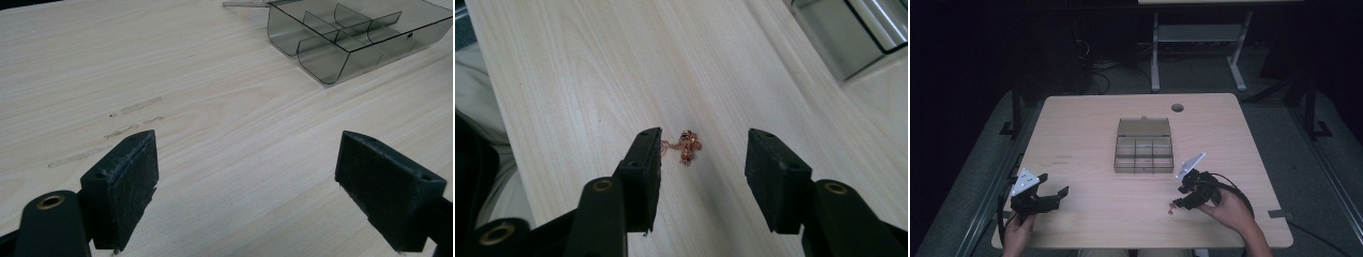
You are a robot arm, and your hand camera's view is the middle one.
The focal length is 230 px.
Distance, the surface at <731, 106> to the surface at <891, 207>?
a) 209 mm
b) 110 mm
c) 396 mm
b
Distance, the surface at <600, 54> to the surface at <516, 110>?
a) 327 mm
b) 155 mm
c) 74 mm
c
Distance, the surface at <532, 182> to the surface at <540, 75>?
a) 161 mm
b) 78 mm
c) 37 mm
b
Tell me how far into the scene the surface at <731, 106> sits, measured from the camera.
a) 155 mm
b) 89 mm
a
